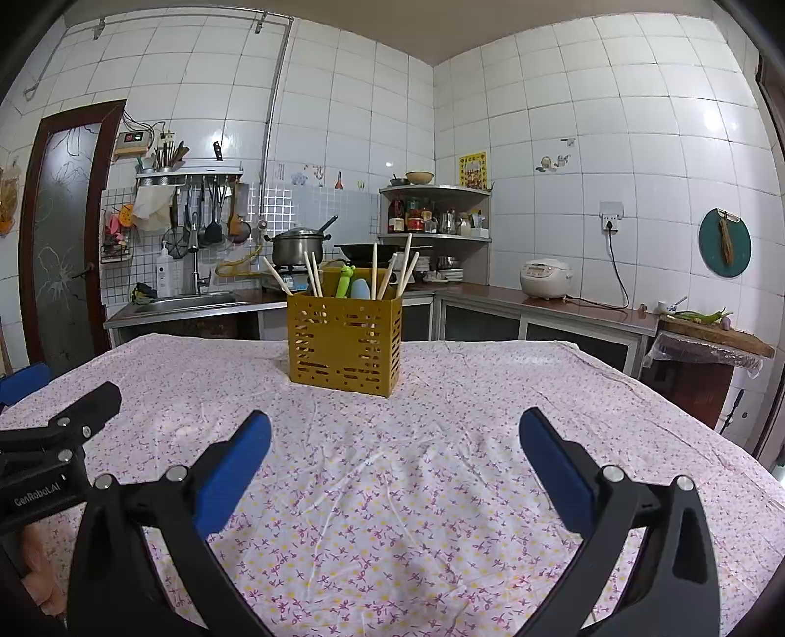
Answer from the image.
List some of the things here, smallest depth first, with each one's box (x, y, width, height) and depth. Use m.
- yellow utensil holder: [287, 268, 115, 129], 0.396 m
- metal sink: [136, 292, 109, 22], 1.098 m
- white soap bottle: [156, 242, 19, 56], 1.149 m
- metal faucet: [189, 213, 22, 83], 1.221 m
- metal cooking pot: [264, 215, 74, 51], 1.255 m
- white rice cooker: [520, 258, 53, 41], 1.287 m
- brown bowl: [406, 171, 28, 14], 1.753 m

